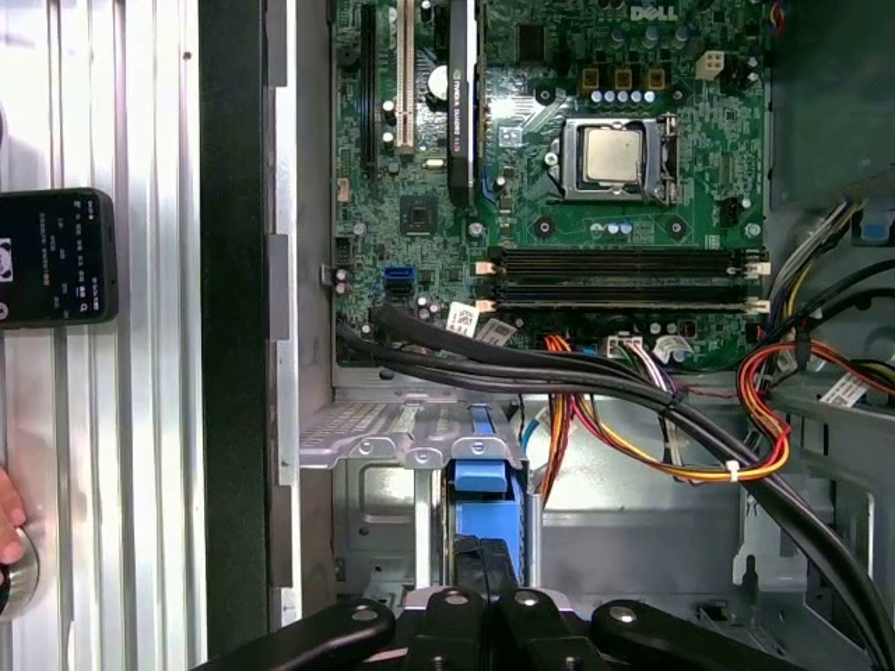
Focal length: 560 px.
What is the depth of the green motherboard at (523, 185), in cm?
31.7
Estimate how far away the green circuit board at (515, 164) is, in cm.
31.6
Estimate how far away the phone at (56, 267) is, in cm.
32.6
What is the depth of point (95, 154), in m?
0.331
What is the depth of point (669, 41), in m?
0.308
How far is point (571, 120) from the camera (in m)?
0.306
